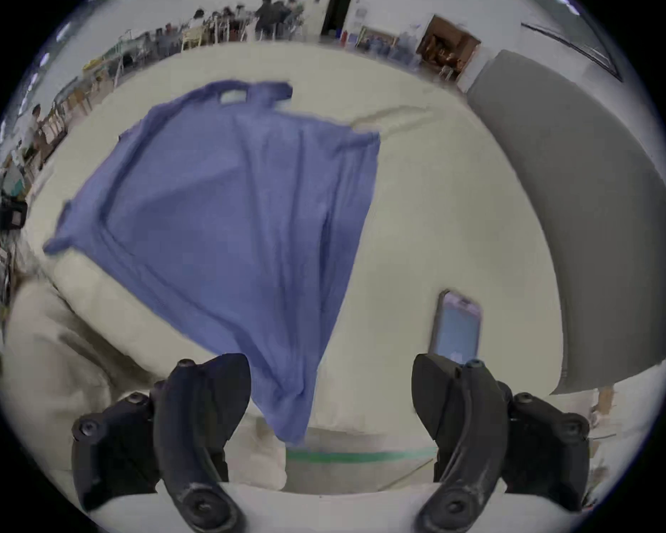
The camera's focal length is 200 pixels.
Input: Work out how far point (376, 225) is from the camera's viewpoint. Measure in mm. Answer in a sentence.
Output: Point (376, 225) is at a depth of 240 mm.
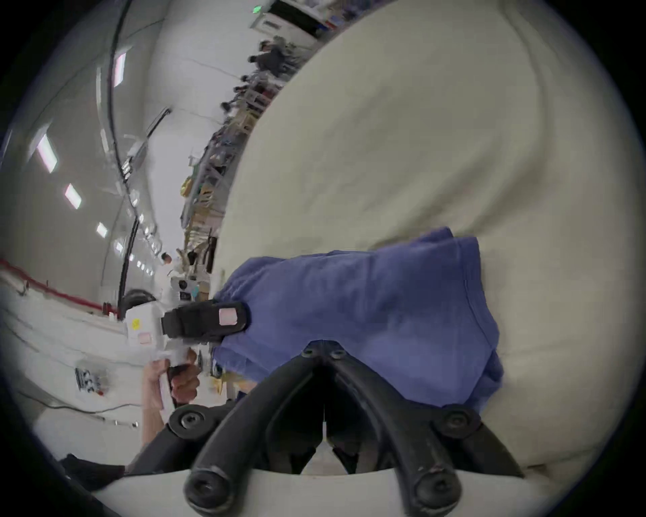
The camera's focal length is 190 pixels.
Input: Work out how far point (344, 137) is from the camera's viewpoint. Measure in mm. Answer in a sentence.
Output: Point (344, 137) is at a depth of 290 mm.
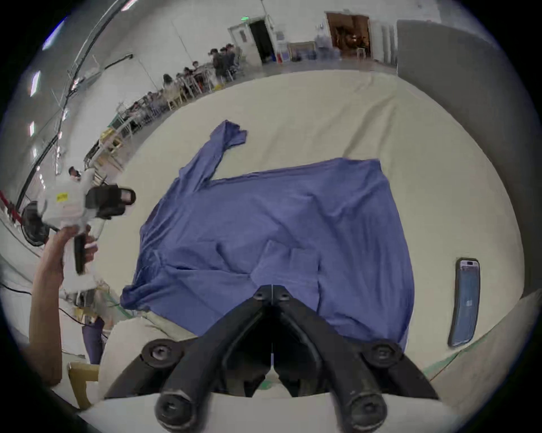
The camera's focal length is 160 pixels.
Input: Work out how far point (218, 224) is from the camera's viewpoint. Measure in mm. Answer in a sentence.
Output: Point (218, 224) is at a depth of 289 mm.
